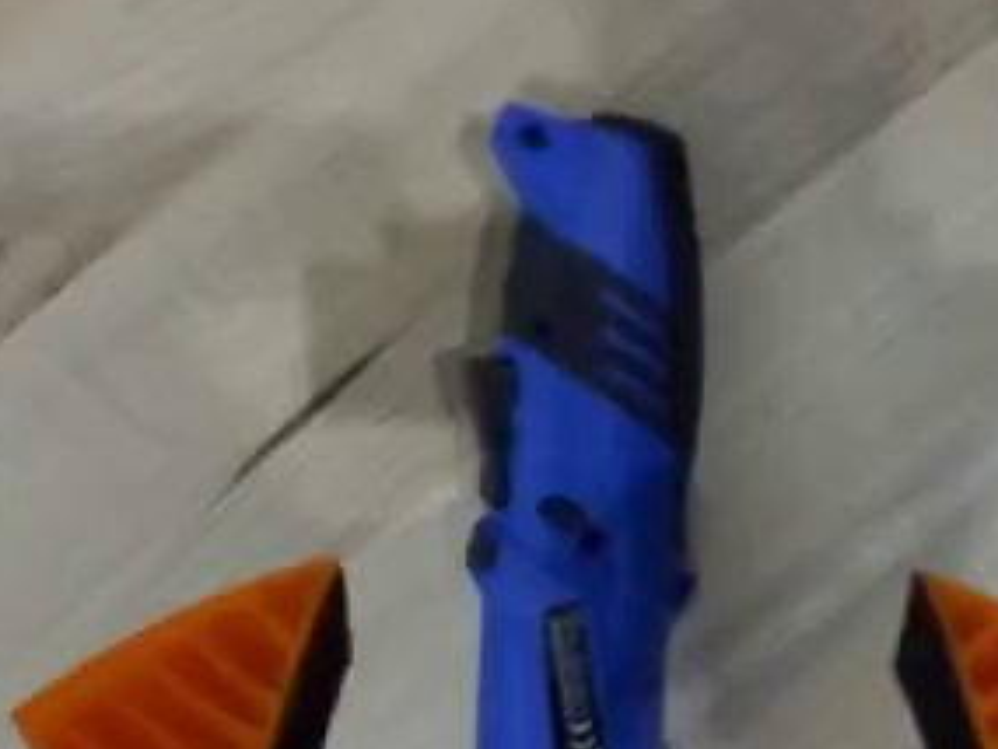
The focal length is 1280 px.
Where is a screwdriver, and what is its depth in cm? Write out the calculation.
Pixel: (586, 376)
Endpoints: (469, 548), (689, 558)
Size in the image = sqrt((689 - 469)^2 + (558 - 548)^2) = 220 px
True size ≈ 5.1 cm
Depth = focal length * true size / size in the image = 1280 * 5.1 / 220 = 29.7 cm
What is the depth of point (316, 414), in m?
0.31
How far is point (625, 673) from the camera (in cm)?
29.4
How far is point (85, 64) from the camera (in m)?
0.28
